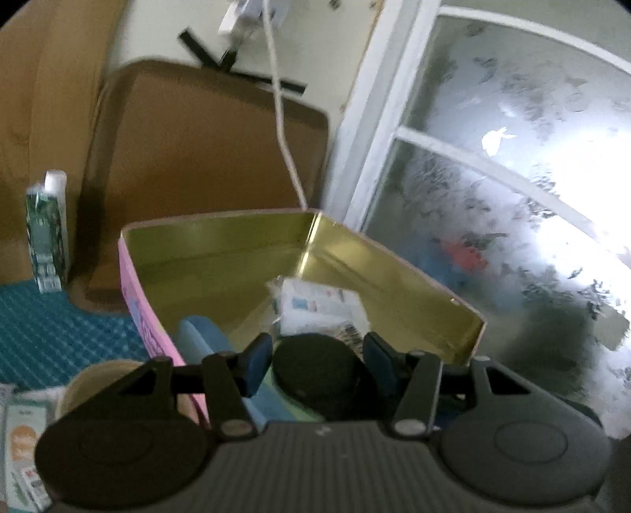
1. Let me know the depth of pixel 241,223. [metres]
0.36 metres, roughly.
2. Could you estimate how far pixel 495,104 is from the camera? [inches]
The depth is 13 inches.
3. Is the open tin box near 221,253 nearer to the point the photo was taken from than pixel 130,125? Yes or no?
No
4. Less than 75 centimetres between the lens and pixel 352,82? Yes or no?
Yes
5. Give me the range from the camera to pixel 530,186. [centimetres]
It's about 32 centimetres away.
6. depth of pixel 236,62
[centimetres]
31 centimetres from the camera.
